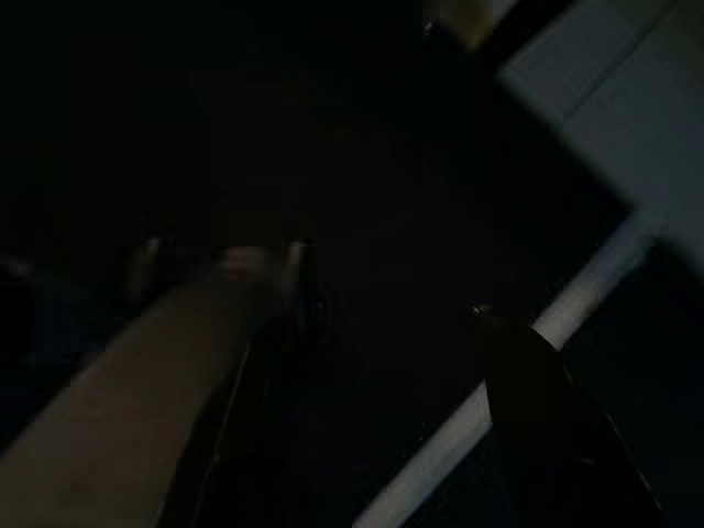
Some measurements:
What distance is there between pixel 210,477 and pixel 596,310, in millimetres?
747 mm
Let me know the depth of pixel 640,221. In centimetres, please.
67.6 cm
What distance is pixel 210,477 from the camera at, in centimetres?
6.5 cm
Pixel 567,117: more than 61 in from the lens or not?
Nope
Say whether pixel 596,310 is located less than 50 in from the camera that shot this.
Yep
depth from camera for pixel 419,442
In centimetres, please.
71.7 cm
